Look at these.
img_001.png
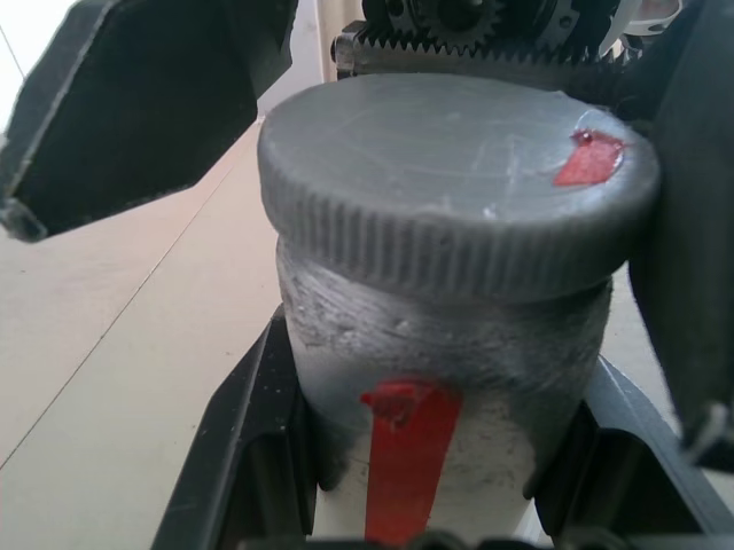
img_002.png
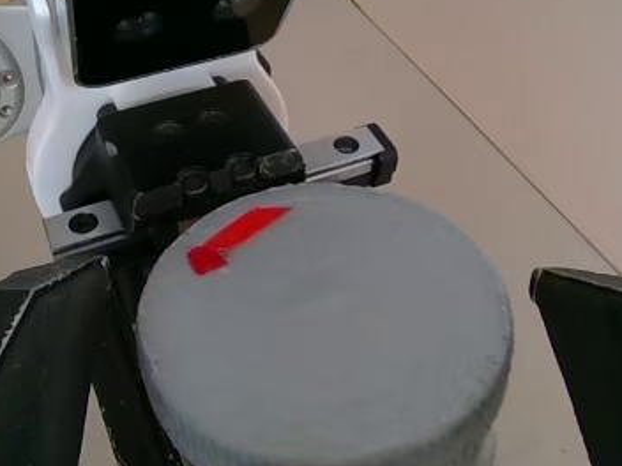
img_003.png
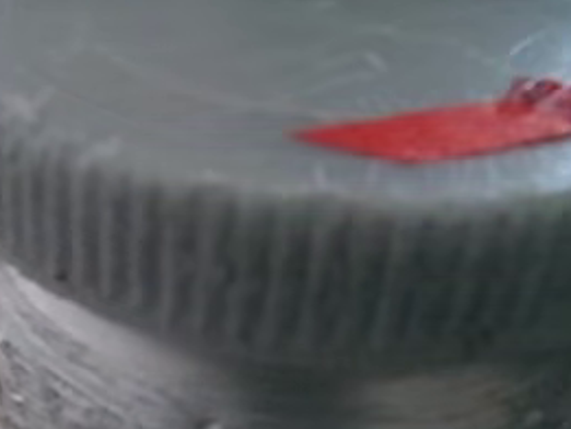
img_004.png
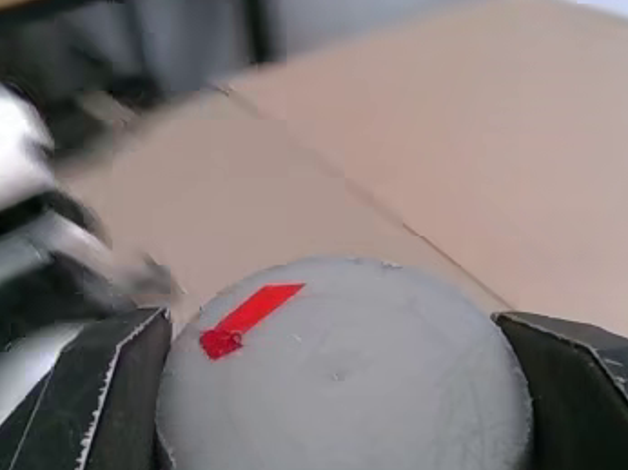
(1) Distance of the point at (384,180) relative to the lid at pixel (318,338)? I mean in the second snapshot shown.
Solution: 74 mm
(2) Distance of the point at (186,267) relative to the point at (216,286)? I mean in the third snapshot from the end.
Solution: 6 mm
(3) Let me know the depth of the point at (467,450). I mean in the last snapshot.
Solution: 81 mm
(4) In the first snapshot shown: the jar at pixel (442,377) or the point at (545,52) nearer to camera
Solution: The jar at pixel (442,377)
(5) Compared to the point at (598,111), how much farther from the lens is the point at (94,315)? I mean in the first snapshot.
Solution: 257 mm
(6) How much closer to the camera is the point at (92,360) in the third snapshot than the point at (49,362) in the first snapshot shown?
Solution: 235 mm
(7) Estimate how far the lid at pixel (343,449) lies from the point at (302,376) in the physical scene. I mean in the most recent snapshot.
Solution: 12 mm
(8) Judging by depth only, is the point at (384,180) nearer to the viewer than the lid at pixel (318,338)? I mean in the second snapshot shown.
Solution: No
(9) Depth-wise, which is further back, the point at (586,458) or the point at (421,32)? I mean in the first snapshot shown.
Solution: The point at (421,32)
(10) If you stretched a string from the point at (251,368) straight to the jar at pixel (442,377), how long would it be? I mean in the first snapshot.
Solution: 30 mm
